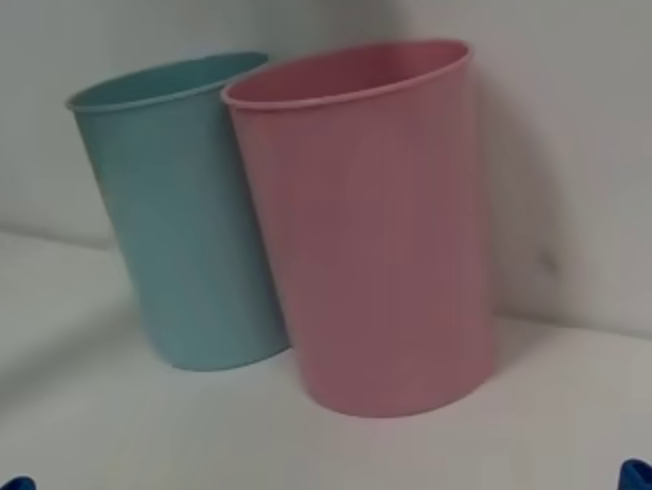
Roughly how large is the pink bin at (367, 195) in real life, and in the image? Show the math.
Actual size ≈ 26.8 cm
Opposite edges: (343, 50), (415, 413)
Apparent size = √((415 − 343)² + (413 − 50)²) = 370 px
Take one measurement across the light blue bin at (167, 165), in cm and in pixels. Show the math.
Actual size ≈ 26.7 cm
Opposite edges: (164, 66), (231, 366)
Apparent size = √((231 − 164)² + (366 − 66)²) = 307 px
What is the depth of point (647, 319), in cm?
56.1
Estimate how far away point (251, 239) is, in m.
0.585
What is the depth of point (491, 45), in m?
0.543
